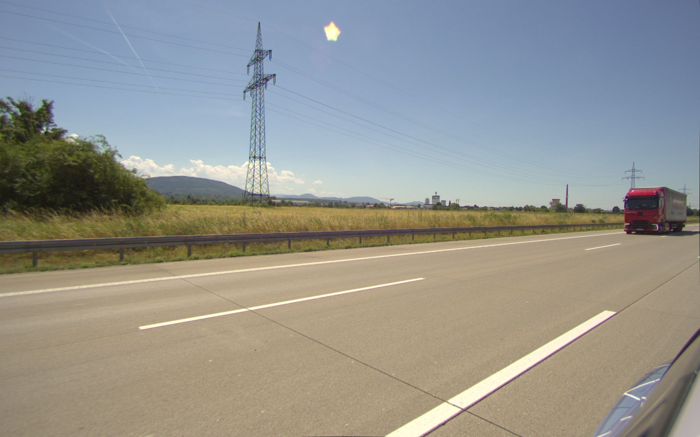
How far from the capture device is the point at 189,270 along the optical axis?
9379 mm

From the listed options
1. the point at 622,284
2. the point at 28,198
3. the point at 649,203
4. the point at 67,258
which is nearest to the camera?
the point at 622,284

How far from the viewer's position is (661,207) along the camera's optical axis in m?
30.1

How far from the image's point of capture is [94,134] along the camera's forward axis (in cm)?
1767

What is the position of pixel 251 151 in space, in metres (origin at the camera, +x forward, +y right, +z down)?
(71.21, -18.39, -11.89)

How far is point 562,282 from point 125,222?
48.0ft

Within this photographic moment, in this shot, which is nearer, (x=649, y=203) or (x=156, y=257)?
(x=156, y=257)

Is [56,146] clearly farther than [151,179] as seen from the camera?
No

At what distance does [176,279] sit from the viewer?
8129mm

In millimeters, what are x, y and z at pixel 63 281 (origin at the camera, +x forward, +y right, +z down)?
(7779, -6058, 1393)

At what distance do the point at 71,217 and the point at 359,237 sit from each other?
1292 cm

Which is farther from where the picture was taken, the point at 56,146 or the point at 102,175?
the point at 102,175

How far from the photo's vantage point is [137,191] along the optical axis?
18.8 meters

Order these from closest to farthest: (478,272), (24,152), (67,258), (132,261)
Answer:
(478,272) < (132,261) < (67,258) < (24,152)

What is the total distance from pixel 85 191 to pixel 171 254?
722cm

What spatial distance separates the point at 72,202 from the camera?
1663 centimetres

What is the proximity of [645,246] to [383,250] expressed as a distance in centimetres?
1272

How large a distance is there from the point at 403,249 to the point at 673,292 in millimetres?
9021

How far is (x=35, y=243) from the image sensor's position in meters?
9.73

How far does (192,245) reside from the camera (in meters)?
14.5

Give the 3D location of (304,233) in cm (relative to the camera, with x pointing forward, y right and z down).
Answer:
(1530, -174, 78)

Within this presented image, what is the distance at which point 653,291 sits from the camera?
6.98 m

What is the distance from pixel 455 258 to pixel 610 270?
13.8ft
